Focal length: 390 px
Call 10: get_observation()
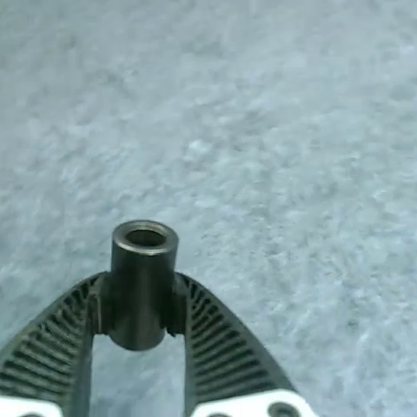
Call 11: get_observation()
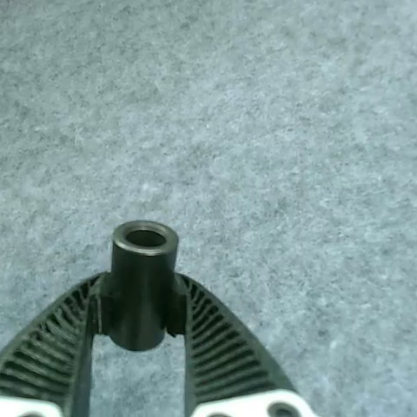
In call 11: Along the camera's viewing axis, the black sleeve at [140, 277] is 4 in out.
